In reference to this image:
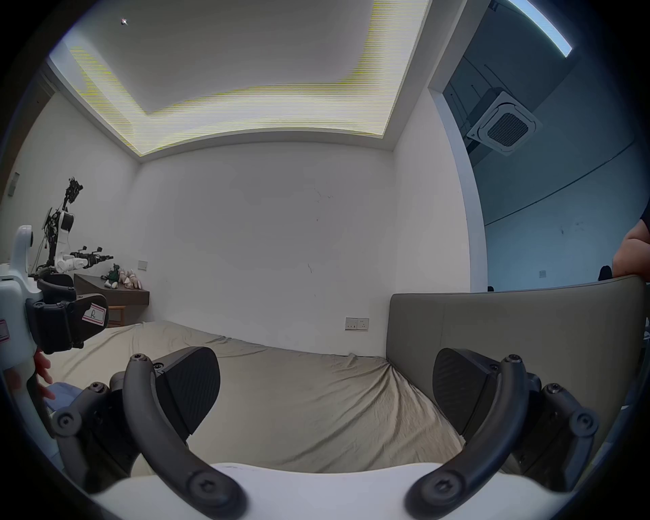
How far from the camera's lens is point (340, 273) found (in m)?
1.468

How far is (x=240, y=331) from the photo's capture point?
1382mm

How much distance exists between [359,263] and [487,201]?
508.4 cm

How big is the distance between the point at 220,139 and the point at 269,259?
1.401 meters

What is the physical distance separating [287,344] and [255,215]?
3.544ft

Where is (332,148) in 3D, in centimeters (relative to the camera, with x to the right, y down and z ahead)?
(7.7, -107.8, 165.4)

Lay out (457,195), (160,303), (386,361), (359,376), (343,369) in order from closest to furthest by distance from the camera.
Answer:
1. (457,195)
2. (359,376)
3. (343,369)
4. (386,361)
5. (160,303)

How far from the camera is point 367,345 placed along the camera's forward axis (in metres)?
1.385

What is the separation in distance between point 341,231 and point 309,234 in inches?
10.10

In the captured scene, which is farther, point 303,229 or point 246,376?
point 303,229

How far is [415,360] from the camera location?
845 mm

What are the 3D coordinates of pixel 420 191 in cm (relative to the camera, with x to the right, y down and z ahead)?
(62.8, -45.7, 112.0)

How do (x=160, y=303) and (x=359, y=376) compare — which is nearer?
(x=359, y=376)

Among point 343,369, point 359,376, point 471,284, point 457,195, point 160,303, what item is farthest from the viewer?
point 160,303

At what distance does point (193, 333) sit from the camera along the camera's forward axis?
124.3 cm

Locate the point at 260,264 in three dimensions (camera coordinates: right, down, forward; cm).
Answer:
(-50.9, 3.2, 146.8)

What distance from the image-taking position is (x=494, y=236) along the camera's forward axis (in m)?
3.786

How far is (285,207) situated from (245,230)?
1.268 ft

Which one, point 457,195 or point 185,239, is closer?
point 457,195

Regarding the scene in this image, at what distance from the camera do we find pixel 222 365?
87.8 centimetres

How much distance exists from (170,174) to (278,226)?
1.565m

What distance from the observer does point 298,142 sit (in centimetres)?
165.9

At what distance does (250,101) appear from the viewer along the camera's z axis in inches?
50.03
